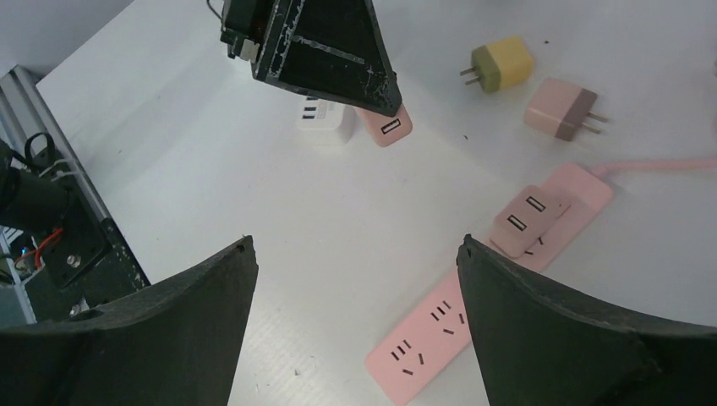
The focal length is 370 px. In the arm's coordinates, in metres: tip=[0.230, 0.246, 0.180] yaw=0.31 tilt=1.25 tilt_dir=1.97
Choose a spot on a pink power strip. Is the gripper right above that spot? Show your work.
Pink power strip: at (429, 337)
Where the gripper would land: (413, 291)
Offset right in the picture ≈ 0.014 m
Offset up in the picture ≈ -0.037 m
Picture right, in the arm's axes = (cos(yaw), sin(yaw)) = (cos(0.31), sin(0.31)) = (0.952, 0.305)
Picture up, in the arm's axes = (-sin(yaw), cos(yaw)) = (-0.305, 0.952)
Move = offset right * picture right + offset up * picture up = 0.014 * (0.952, 0.305) + (-0.037) * (-0.305, 0.952) = (0.025, -0.031) m
Target = tip + move = (0.230, 0.246) + (0.025, -0.031) = (0.255, 0.215) m
Length of the move = sqrt(0.025^2 + (-0.031)^2) = 0.040 m
Lined up (within 0.02 m)? 0.040 >= 0.02, so no
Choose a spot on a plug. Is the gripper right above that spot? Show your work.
Plug: at (501, 61)
Where the gripper would land: (413, 291)
Offset right in the picture ≈ 0.096 m
Offset up in the picture ≈ 0.202 m
Picture right, in the arm's axes = (cos(yaw), sin(yaw)) = (cos(0.31), sin(0.31)) = (0.952, 0.305)
Picture up, in the arm's axes = (-sin(yaw), cos(yaw)) = (-0.305, 0.952)
Move = offset right * picture right + offset up * picture up = 0.096 * (0.952, 0.305) + 0.202 * (-0.305, 0.952) = (0.030, 0.222) m
Target = tip + move = (0.230, 0.246) + (0.030, 0.222) = (0.260, 0.468) m
Length of the move = sqrt(0.030^2 + 0.222^2) = 0.224 m
Lined up (within 0.02 m)? 0.224 >= 0.02, so no
